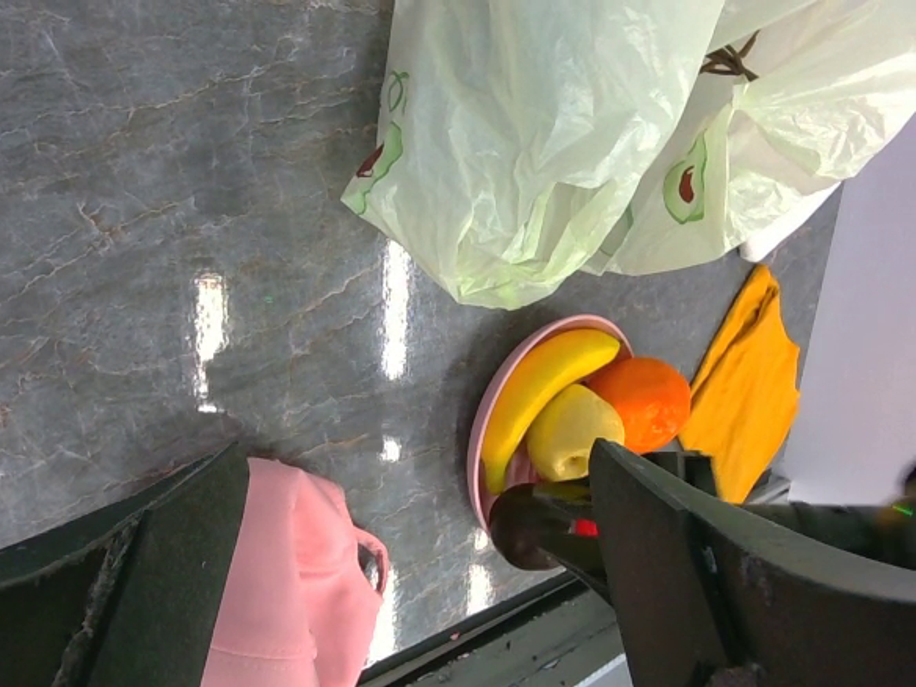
Of the bag @ (527,113) and the pink plate @ (519,469), the object with the larger distance to the gripper's fingertips is the pink plate.
In camera directions, the yellow fruit @ (568,356) must be moved to the pink plate @ (519,469) by 0.034 metres left, 0.085 metres down and 0.013 metres forward.
